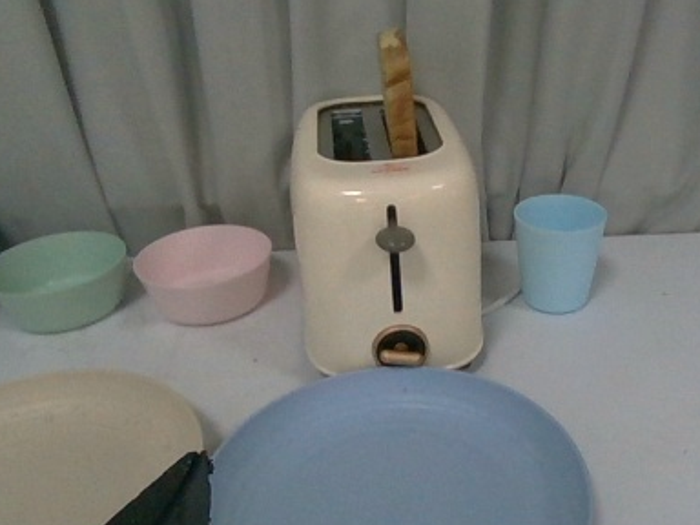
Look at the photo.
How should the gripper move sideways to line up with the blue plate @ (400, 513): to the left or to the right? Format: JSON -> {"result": "left"}
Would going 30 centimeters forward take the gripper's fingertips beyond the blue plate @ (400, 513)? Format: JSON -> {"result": true}
